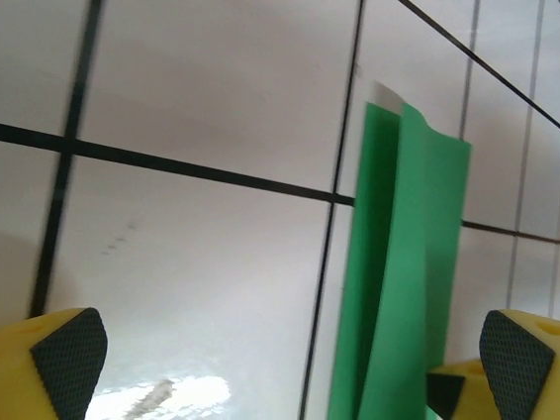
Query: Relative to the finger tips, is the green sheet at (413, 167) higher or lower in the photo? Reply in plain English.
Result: In the photo, the green sheet at (413, 167) appears higher than the finger tips.
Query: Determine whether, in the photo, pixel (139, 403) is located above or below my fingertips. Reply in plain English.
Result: In the photo, pixel (139, 403) is below the fingertips.
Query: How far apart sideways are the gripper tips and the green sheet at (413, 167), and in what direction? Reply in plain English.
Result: 5.9 centimeters right, roughly.
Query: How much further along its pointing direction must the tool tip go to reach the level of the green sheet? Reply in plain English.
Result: 10.5 centimeters from the fingertips.
